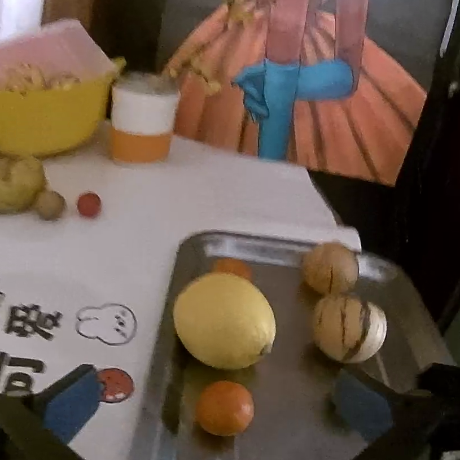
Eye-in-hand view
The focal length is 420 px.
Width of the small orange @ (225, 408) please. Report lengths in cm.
About 3 cm.

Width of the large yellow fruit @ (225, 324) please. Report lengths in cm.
About 5 cm.

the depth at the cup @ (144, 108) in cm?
About 44 cm.

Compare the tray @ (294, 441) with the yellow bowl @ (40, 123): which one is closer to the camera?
The tray.

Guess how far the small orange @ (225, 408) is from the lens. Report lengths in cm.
About 20 cm.

